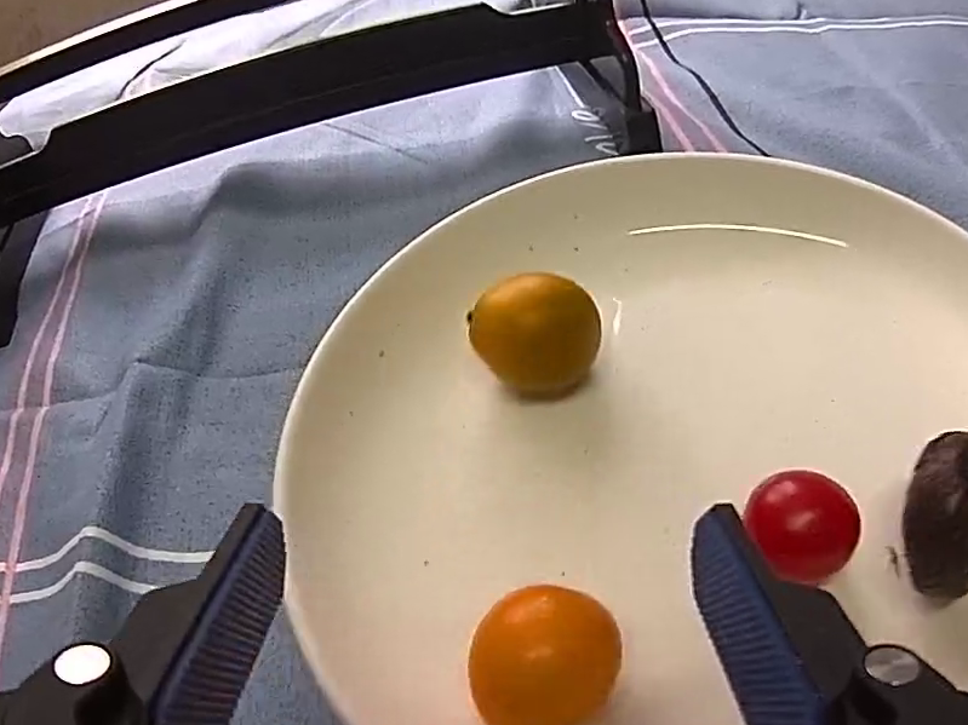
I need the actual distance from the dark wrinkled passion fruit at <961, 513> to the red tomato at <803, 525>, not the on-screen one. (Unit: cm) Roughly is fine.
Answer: 4 centimeters.
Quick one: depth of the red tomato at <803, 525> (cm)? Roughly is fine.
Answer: 17 centimeters.
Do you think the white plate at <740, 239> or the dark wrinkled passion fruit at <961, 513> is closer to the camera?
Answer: The dark wrinkled passion fruit.
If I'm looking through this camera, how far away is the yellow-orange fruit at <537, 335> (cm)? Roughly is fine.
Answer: 23 centimeters.
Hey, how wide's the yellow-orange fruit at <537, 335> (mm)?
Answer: 39 millimeters.
